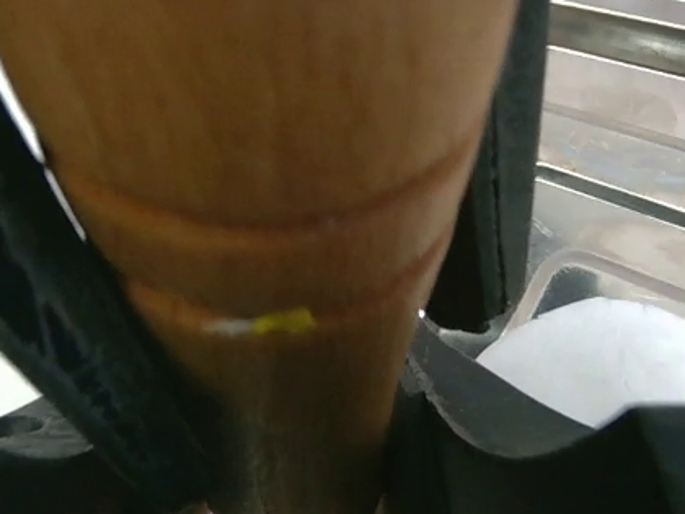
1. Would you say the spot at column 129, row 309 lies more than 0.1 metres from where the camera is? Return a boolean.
False
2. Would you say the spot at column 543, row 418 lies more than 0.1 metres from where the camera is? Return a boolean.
False
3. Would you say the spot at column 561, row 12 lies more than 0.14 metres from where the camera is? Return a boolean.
True
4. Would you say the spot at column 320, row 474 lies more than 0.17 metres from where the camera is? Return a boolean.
False
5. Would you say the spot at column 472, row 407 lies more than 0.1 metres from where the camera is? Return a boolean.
False
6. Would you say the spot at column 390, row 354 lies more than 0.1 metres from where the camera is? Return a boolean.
False
